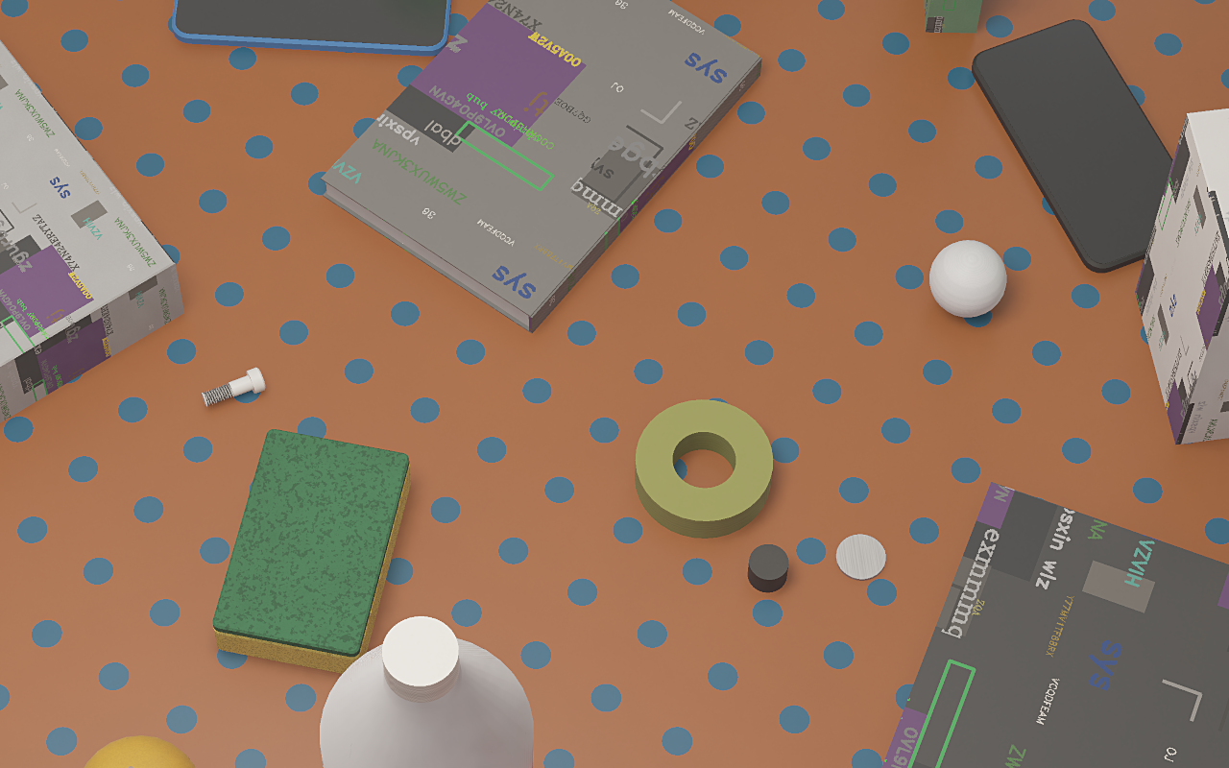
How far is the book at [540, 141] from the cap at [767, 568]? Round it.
approx 1 ft
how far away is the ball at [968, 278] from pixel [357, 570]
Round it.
That's roughly 1 ft.
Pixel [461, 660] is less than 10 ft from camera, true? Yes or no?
Yes
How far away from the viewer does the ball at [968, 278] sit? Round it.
Close to 6 ft.
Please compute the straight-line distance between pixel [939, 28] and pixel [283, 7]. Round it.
My estimate is 1 ft.
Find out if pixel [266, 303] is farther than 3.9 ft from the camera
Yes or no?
Yes
